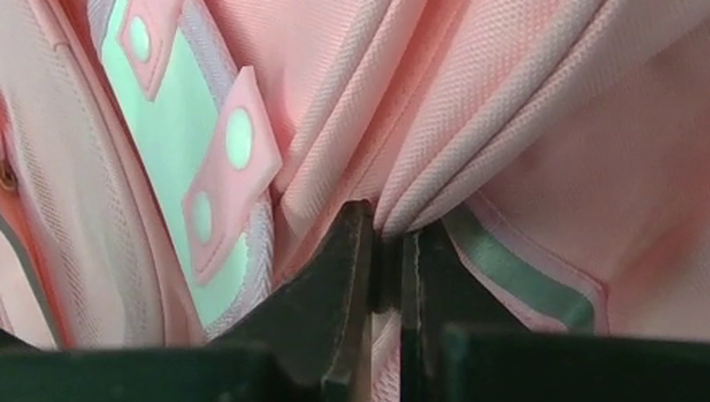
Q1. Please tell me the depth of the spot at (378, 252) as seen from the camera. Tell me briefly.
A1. It's roughly 0.11m from the lens.

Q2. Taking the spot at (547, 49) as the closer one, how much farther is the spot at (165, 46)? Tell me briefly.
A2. The gap is 0.08m.

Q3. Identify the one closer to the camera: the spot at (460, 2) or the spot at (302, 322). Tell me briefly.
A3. The spot at (302, 322) sits closer.

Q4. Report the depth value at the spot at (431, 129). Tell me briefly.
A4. It's roughly 0.11m from the lens.

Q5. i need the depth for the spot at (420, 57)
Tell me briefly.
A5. About 0.12m from the camera.

